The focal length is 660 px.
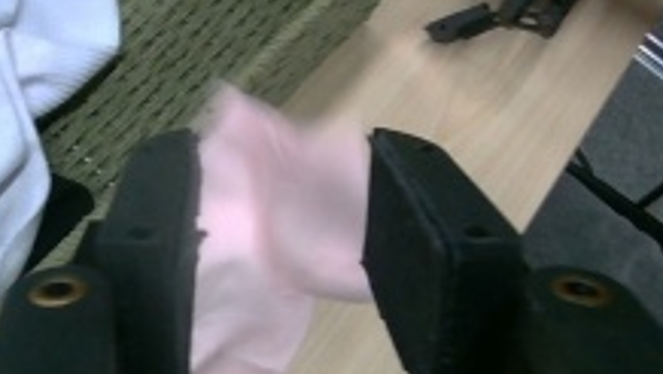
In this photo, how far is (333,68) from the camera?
0.398 meters

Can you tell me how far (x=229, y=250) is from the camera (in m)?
0.342

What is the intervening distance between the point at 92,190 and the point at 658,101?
1.291 metres

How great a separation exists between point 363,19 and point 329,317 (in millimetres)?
176

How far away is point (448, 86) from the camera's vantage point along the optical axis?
0.424m

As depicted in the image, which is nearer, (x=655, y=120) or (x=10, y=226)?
(x=10, y=226)

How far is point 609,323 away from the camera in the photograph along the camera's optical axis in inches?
2.77

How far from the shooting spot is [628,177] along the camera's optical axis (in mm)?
1295

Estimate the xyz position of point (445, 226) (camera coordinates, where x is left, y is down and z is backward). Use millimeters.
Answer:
(-12, 4, -79)

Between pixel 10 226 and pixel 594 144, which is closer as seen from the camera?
pixel 10 226

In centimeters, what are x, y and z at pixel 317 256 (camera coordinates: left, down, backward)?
(0.8, 3.6, -35.2)

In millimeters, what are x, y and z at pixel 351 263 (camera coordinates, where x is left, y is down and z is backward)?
(-9, 39, -351)

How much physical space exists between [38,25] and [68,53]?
28 mm

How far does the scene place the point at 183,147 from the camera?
3.83 inches

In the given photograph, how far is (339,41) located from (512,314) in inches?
12.43

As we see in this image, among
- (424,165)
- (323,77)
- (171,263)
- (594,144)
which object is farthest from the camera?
(594,144)

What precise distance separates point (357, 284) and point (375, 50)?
0.489ft

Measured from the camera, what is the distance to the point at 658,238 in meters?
0.651

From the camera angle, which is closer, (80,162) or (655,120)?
(80,162)

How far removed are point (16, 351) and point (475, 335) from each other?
5.0 centimetres

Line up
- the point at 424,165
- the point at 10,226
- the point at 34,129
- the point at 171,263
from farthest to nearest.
the point at 34,129, the point at 10,226, the point at 424,165, the point at 171,263

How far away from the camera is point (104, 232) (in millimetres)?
74

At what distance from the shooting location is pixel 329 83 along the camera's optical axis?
1.293 ft
